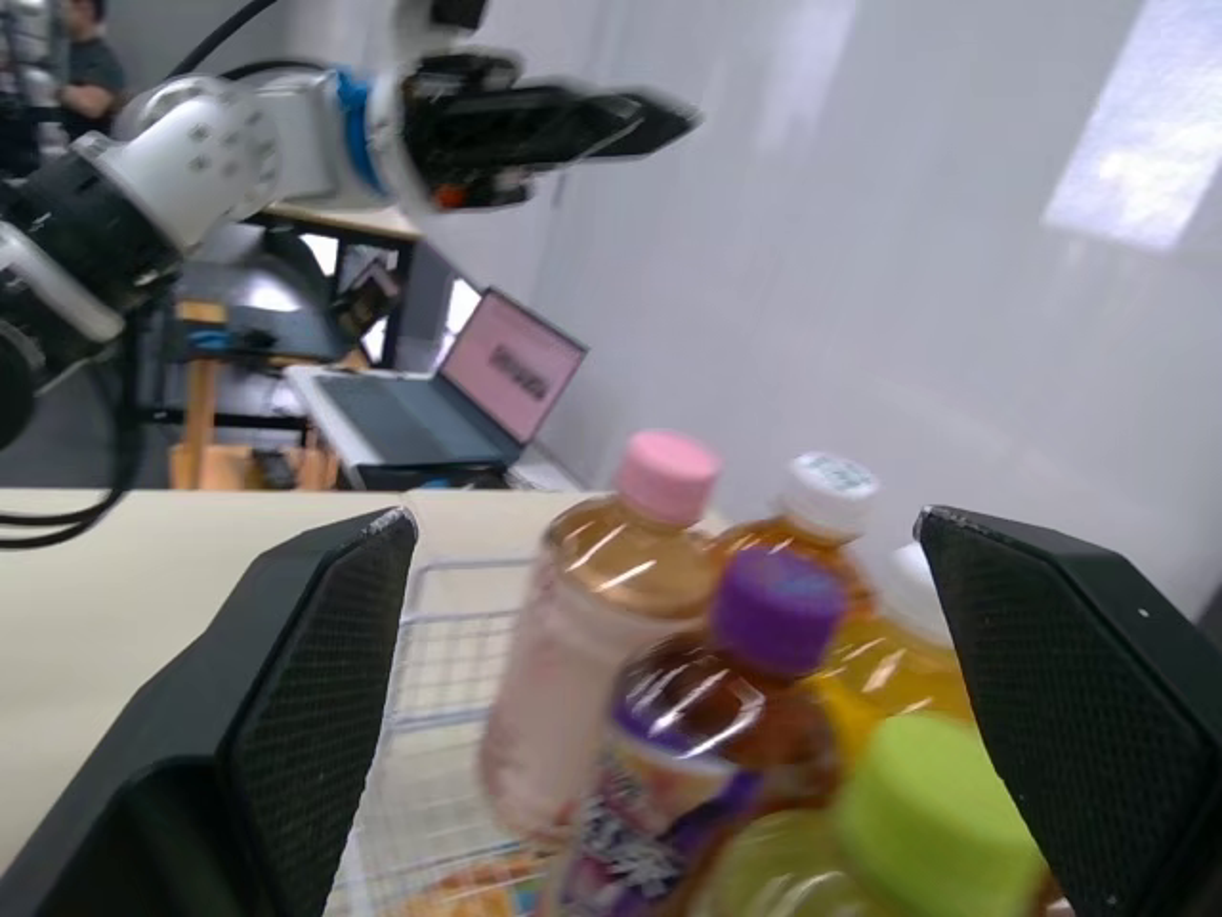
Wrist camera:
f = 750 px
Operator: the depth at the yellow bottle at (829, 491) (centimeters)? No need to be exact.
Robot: 26
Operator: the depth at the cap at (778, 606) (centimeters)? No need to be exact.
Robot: 18
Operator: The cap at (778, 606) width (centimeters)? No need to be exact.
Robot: 3
